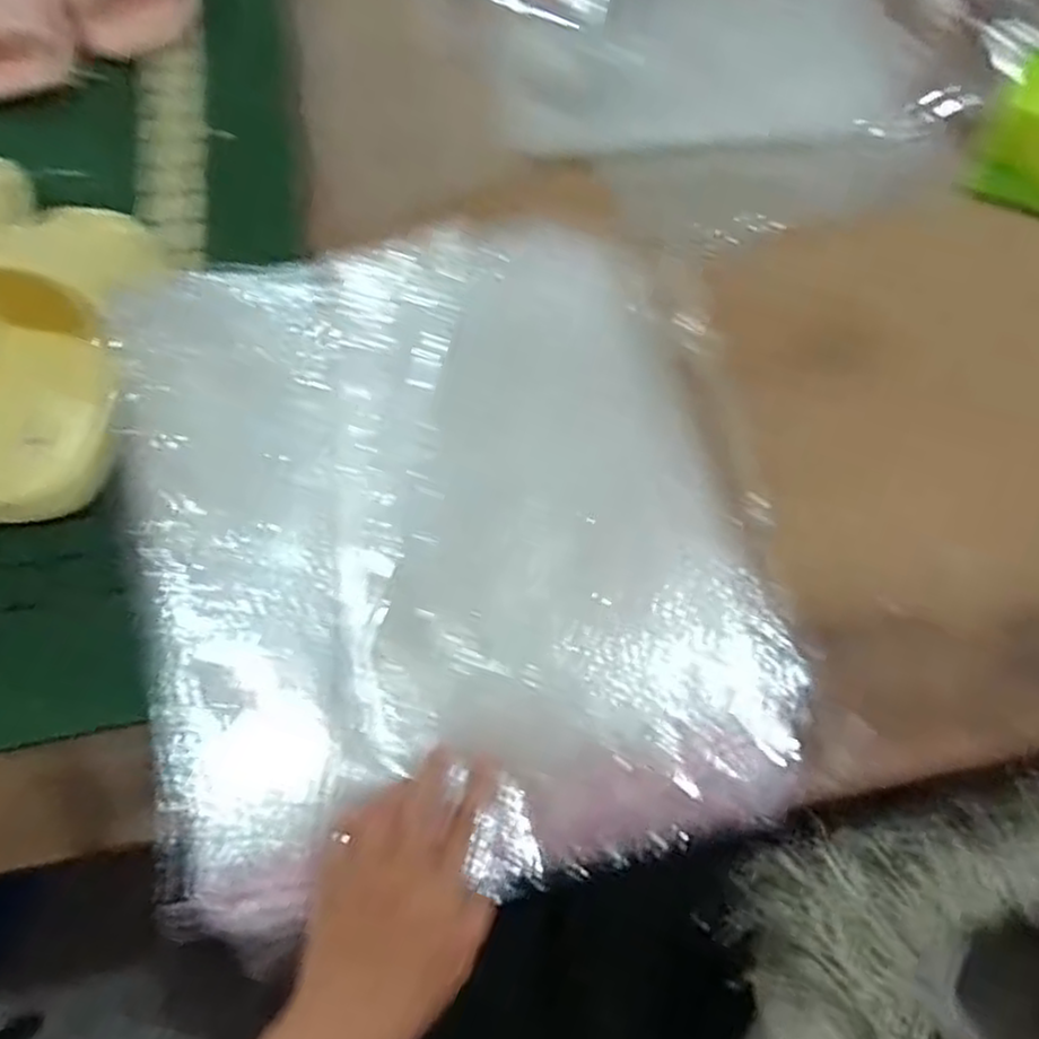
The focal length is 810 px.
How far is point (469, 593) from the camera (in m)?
0.467
